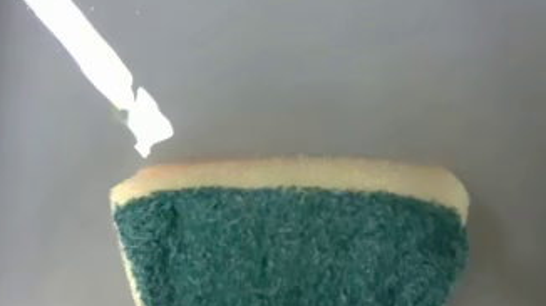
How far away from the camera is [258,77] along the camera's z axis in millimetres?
102

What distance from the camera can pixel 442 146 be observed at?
0.325 feet

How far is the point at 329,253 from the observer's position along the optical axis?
7.6 centimetres

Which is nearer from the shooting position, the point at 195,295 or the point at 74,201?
the point at 195,295

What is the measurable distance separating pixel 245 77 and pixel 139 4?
0.02 meters

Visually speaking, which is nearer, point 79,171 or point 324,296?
point 324,296

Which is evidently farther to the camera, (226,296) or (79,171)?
(79,171)

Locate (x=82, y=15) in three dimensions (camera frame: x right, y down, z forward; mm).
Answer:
(-35, -25, 104)

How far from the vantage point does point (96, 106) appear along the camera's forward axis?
0.345 ft

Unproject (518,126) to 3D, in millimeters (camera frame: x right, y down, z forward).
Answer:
(45, -5, 97)

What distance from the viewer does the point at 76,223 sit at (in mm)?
107

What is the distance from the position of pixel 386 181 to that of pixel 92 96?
0.06m

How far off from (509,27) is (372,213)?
4.6 centimetres

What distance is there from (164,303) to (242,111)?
1.55 inches

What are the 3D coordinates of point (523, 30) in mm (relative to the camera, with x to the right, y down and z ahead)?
(44, -22, 96)

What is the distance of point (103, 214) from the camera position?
0.11 meters

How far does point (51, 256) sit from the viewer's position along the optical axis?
10.8 cm

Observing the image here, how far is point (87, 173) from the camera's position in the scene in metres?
0.11

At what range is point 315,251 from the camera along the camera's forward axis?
7.6 centimetres

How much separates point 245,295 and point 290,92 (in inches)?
1.60
